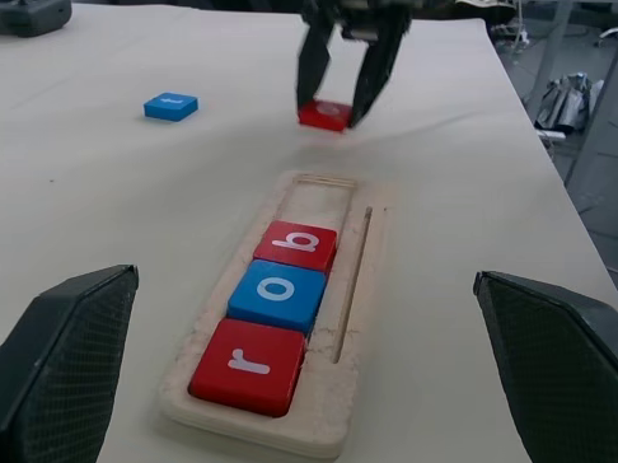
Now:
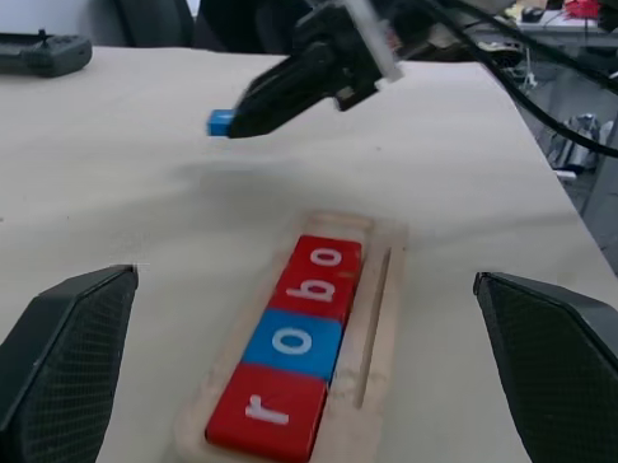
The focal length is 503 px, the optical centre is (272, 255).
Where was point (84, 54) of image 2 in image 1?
[64, 11]
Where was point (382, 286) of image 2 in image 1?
[362, 246]
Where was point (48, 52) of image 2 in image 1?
[26, 10]
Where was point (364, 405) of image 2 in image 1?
[341, 359]
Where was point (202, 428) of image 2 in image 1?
[186, 383]
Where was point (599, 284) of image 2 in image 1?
[575, 242]
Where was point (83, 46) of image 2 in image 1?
[62, 3]
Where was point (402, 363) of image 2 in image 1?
[380, 319]
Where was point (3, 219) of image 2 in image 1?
out of view
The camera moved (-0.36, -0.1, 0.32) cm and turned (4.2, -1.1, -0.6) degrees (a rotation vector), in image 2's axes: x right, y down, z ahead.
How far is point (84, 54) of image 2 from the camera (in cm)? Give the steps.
Same point in image 1: (64, 11)
Lens distortion: small
Corrected for the turn = (64, 11) rotated by (-4.2, 1.1, 0.6) degrees = (84, 55)
Parallax in y = 55 − 54 = 1 px, too small to triangulate
Depth ≈ 62.5 cm
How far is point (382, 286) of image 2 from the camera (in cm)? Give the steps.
Same point in image 1: (362, 246)
Lens distortion: small
Corrected for the turn = (362, 246) rotated by (-4.2, 1.1, 0.6) degrees = (372, 284)
Parallax in x = 372 − 382 = -10 px
Pixels from centre = 372 − 272 = 100 px
Depth = (focal length × move right − pixels from centre × move ahead) / parallax = (503 × (-0.36) − 100 × 0.32) / (-10) = (-181.08 − 32) / (-10) = -213.08 / (-10) = 21.3 cm
